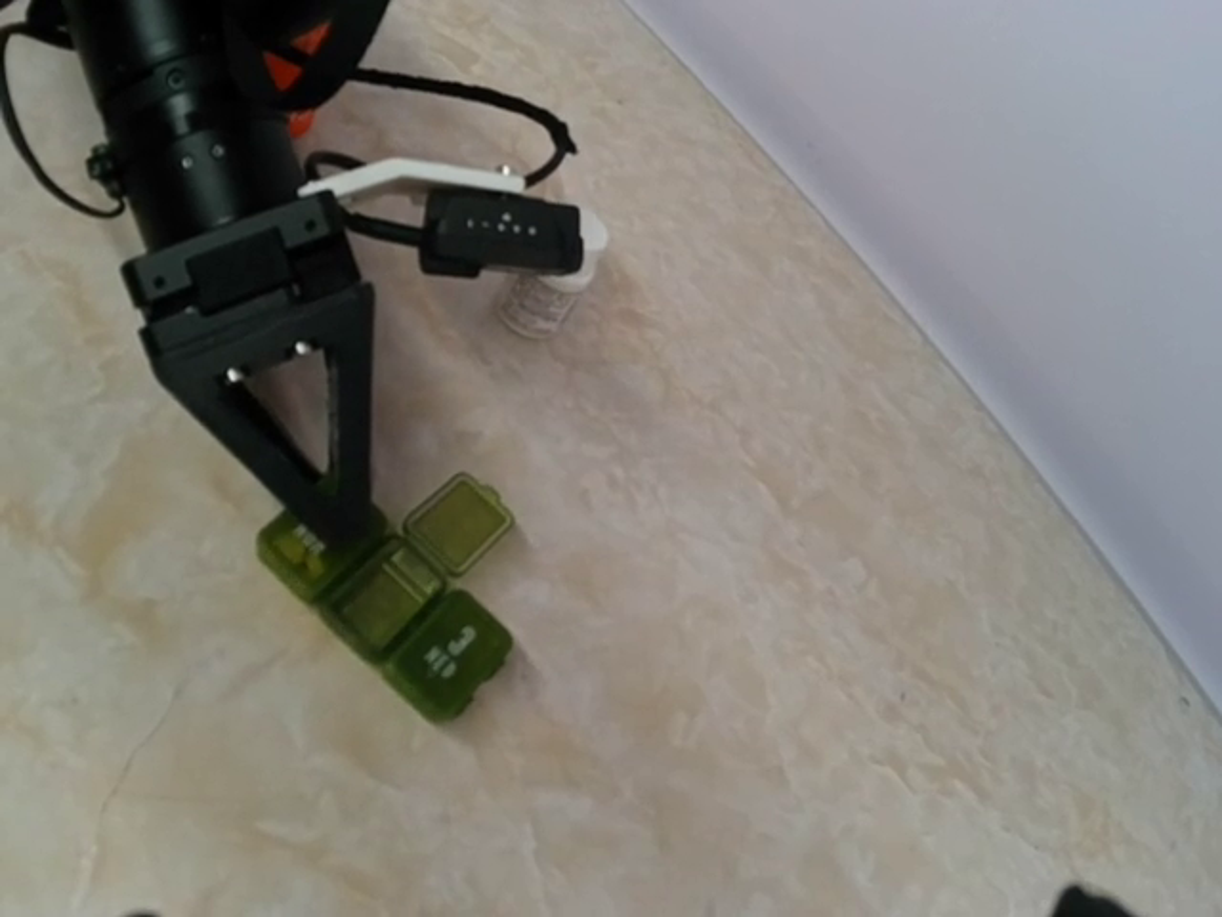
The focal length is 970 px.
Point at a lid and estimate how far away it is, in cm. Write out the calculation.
Location: (455, 526)
Edge pixels: (431, 497), (485, 551)
Apparent size = sqrt((485 - 431)^2 + (551 - 497)^2) = 76 px
Physical size ≈ 2.8 cm
Depth = focal length * physical size / apparent size = 970 * 2.8 / 76 = 35.7 cm
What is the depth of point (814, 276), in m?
0.597
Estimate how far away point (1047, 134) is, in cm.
55.6
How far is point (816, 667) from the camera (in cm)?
42.1
